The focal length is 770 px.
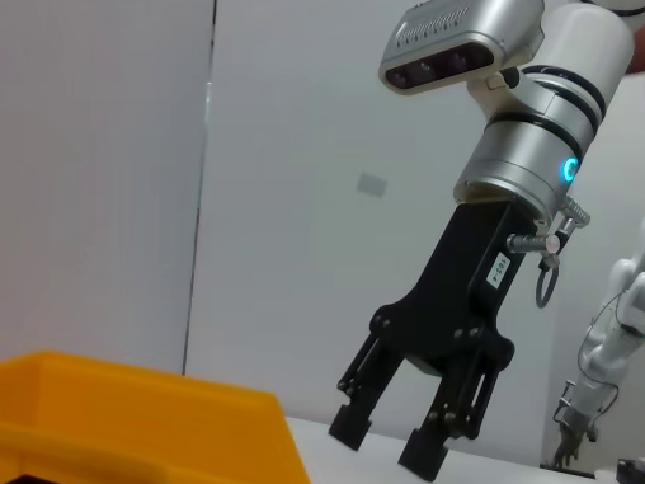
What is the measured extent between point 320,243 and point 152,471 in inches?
19.20

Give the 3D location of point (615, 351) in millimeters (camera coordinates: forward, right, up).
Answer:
(1884, 706, -264)

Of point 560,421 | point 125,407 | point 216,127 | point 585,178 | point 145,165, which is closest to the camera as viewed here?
point 125,407

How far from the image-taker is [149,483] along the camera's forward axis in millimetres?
386

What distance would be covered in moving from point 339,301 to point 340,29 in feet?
0.974

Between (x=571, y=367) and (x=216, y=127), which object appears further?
(x=571, y=367)

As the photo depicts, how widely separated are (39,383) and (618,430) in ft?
7.081

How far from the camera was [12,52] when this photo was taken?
584mm

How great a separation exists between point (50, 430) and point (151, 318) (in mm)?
272

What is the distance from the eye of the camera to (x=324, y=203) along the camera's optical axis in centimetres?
84.9

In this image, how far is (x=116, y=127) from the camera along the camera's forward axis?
28.36 inches

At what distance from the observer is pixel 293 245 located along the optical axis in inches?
33.83

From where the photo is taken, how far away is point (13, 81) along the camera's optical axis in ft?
1.931

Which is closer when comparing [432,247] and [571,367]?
[432,247]

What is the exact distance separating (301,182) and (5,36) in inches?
14.16

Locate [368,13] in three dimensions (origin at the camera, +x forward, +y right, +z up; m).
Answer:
(0.831, 0.050, 0.247)

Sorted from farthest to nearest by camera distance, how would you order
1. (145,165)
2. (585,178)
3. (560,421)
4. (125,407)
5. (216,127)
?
1. (585,178)
2. (560,421)
3. (216,127)
4. (145,165)
5. (125,407)

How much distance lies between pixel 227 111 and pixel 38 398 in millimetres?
419

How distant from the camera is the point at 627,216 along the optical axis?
2391mm

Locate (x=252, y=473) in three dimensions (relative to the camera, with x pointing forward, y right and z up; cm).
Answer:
(51.0, -4.6, -15.1)

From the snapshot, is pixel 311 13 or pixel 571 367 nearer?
pixel 311 13

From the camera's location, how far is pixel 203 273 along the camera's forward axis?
0.887 m

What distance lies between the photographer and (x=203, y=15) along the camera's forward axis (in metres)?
0.856
